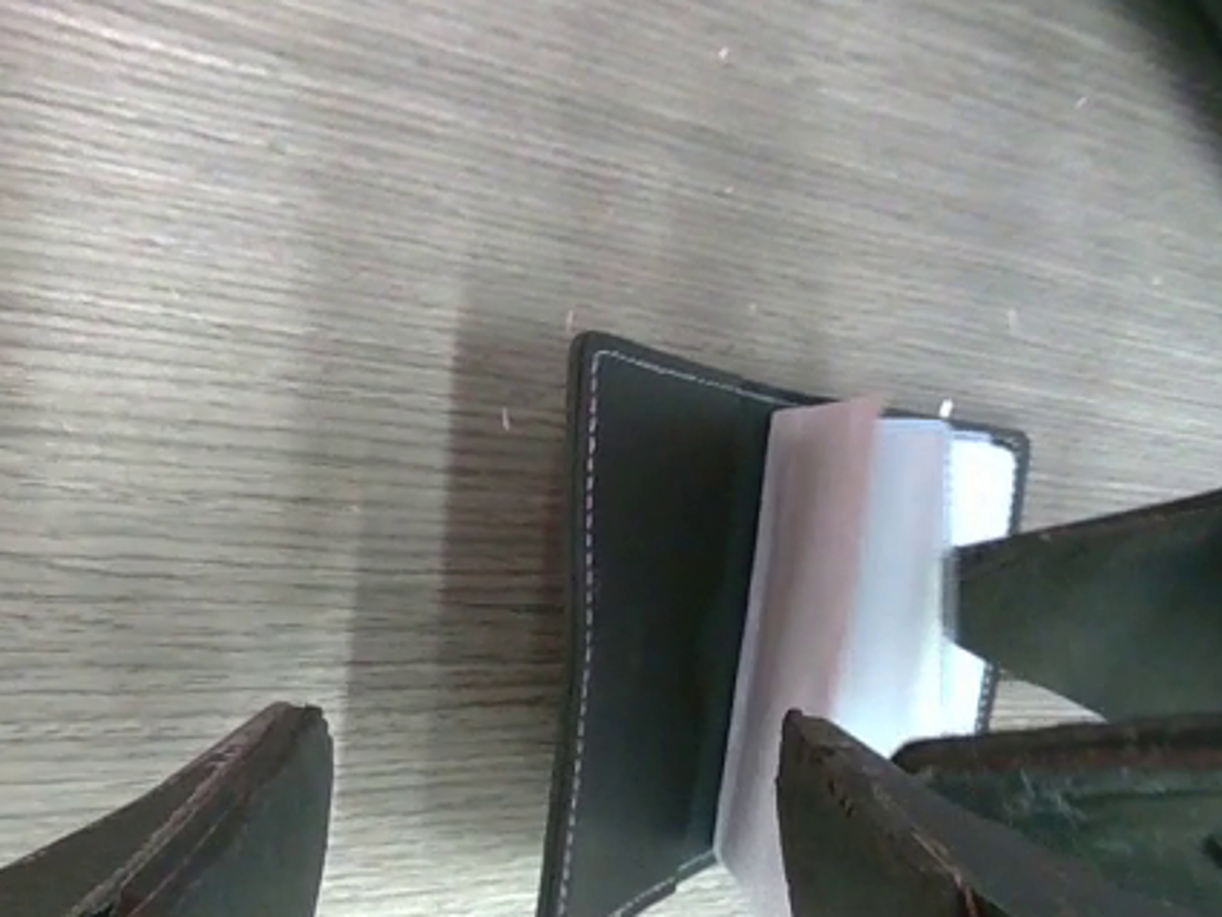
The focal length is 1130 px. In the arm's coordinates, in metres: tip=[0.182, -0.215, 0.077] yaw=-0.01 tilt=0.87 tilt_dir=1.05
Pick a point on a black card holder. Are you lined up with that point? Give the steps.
Black card holder: pixel (668, 432)
Going straight down, the gripper lands at: (376, 666)
Gap right in the picture ~ 0.053 m
Gap up in the picture ~ 0.043 m
Picture right, in the arm's axes = (cos(yaw), sin(yaw)) = (cos(-0.01), sin(-0.01)) = (1.000, -0.010)
Picture up, in the arm's axes = (-sin(yaw), cos(yaw)) = (0.010, 1.000)
Move = gap right * picture right + gap up * picture up = 0.053 * (1.000, -0.010) + 0.043 * (0.010, 1.000) = (0.053, 0.042) m
Target = tip + move = (0.182, -0.215) + (0.053, 0.042) = (0.235, -0.173) m
Length of the move = sqrt(0.053**2 + 0.042**2) = 0.068 m
Lined up (within 0.02 m)? 0.068 >= 0.02, so no
